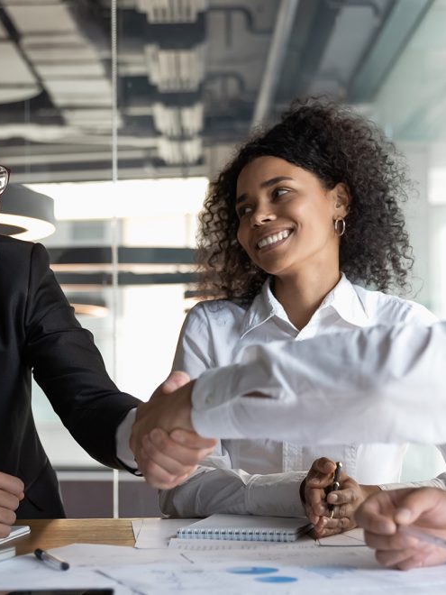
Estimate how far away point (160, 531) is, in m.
1.66
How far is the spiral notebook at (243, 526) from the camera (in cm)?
160.3
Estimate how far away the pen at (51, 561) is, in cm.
136.1
